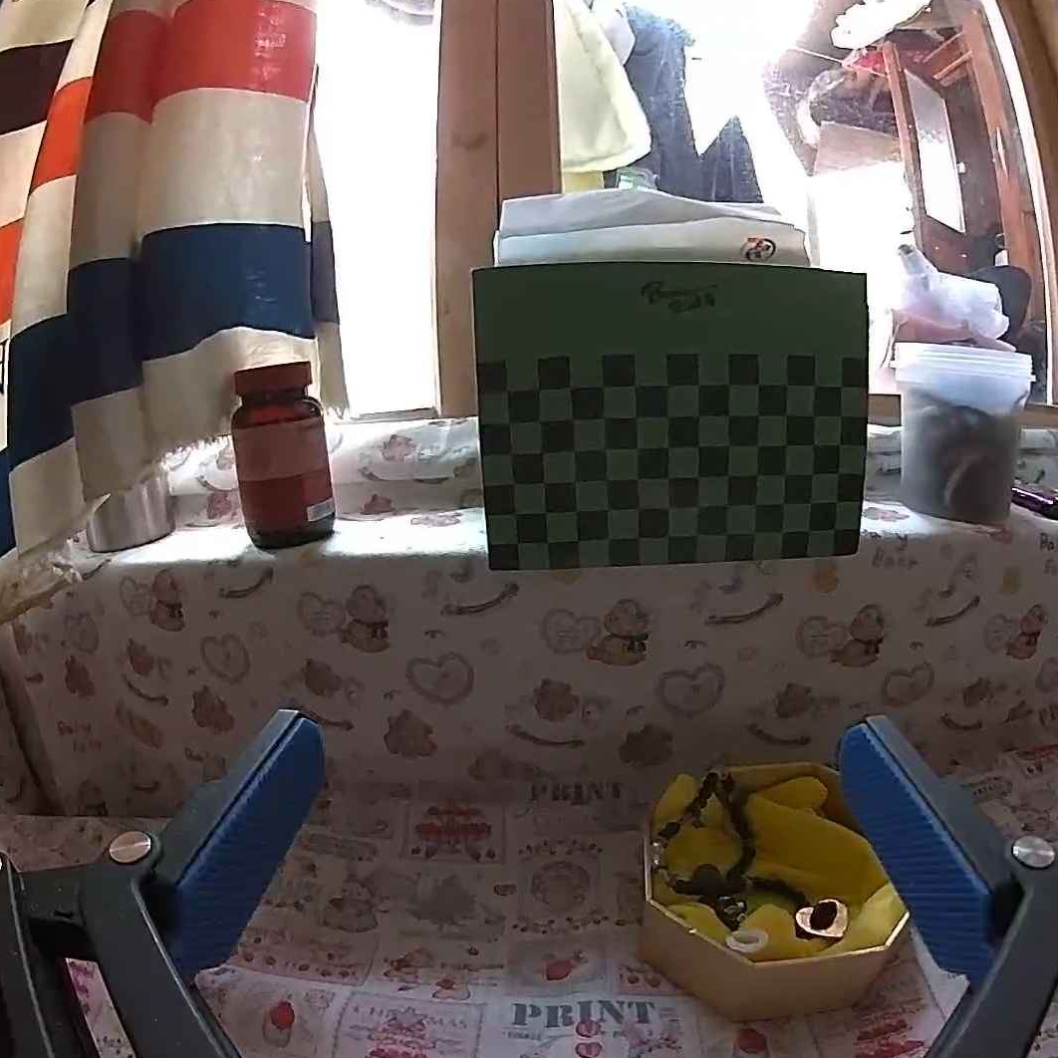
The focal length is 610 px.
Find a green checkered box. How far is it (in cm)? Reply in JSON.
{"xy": [666, 411], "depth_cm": 25.1}
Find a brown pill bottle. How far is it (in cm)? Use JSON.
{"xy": [279, 429], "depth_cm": 30.5}
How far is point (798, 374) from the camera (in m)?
0.246
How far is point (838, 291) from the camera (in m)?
0.235
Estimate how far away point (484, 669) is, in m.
0.312
